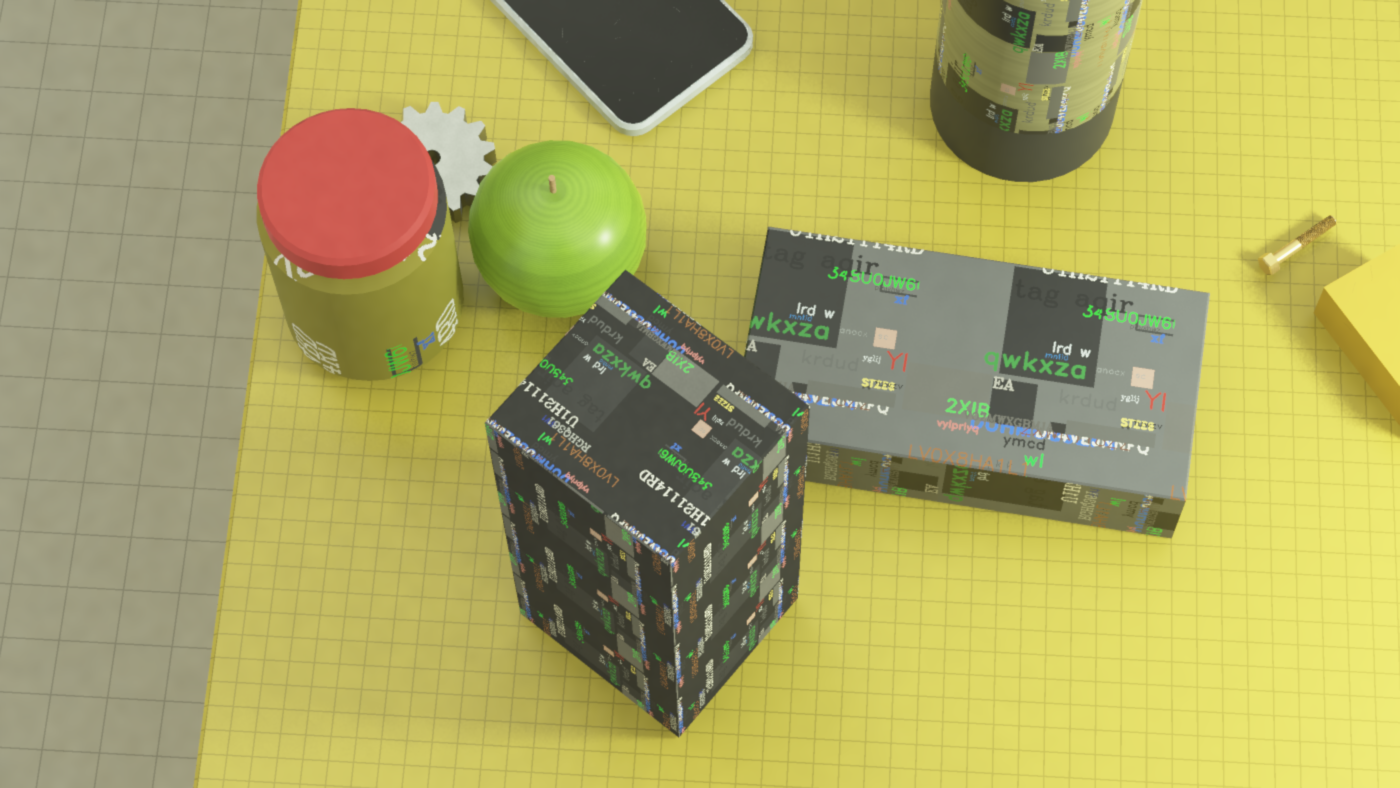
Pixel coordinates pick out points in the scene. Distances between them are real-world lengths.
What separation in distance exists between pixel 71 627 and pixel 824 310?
84.4 centimetres

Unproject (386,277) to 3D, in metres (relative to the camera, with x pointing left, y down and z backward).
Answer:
(0.115, -0.043, -1.100)

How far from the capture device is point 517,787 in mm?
1111

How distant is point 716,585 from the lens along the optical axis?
1.017 m

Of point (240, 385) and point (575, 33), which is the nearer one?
point (575, 33)

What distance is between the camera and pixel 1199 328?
1140mm

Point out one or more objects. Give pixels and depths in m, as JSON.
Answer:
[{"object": "bolt", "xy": [1294, 246], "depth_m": 1.192}]

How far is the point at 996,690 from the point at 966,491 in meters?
0.077

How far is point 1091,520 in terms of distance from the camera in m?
1.145

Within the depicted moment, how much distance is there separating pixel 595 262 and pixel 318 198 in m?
0.112

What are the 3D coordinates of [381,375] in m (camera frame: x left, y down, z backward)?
(0.124, -0.007, -1.168)

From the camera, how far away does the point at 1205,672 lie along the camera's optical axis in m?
1.126

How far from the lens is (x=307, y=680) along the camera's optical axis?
3.701ft

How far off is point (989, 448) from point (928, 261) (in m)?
0.081

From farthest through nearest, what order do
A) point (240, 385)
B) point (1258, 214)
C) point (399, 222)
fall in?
point (240, 385) → point (1258, 214) → point (399, 222)

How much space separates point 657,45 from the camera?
1.229m

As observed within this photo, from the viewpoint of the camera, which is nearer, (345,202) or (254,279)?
(345,202)

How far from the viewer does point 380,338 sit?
3.733 feet
